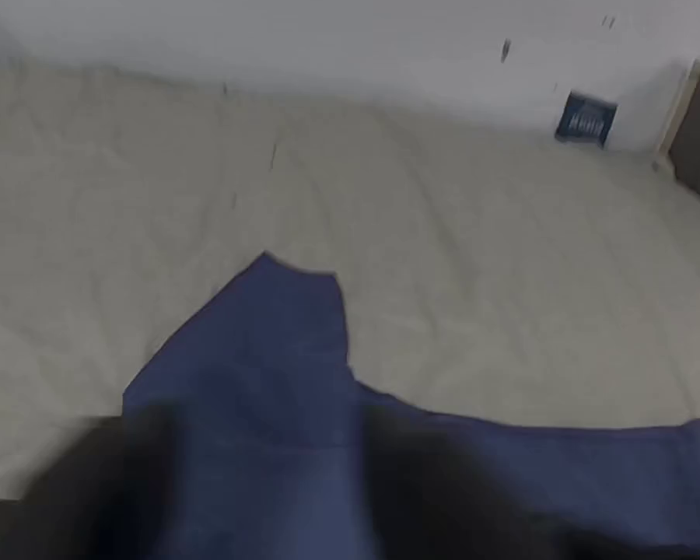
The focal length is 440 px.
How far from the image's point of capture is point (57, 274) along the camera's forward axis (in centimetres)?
37.0

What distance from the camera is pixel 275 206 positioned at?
21.31 inches

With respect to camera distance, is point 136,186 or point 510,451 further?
point 136,186

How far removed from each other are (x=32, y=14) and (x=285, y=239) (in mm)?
943

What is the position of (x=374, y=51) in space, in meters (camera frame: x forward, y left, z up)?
(0.924, -0.070, 0.517)

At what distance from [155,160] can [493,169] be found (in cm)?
58.2

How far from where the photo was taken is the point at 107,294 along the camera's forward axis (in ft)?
1.221

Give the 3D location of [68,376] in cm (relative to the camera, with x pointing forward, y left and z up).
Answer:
(30.4, 22.0, -8.7)

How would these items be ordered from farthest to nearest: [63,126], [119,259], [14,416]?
[63,126] → [119,259] → [14,416]

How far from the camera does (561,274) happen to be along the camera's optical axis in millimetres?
568

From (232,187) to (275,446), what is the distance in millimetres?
365

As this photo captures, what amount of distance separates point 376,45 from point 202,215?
667mm

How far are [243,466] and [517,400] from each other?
0.260 m

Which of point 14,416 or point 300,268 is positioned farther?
point 300,268

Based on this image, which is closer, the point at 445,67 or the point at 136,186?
the point at 136,186

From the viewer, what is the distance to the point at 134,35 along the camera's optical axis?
32.79 inches

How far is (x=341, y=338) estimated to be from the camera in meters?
0.397

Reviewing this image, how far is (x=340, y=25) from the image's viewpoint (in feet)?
2.876

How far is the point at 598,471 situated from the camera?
33.0 centimetres

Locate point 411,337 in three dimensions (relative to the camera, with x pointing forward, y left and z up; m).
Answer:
(0.430, -0.060, -0.057)

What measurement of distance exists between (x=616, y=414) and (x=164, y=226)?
533mm

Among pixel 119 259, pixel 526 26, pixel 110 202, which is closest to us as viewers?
pixel 119 259

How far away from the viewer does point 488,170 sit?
767 mm
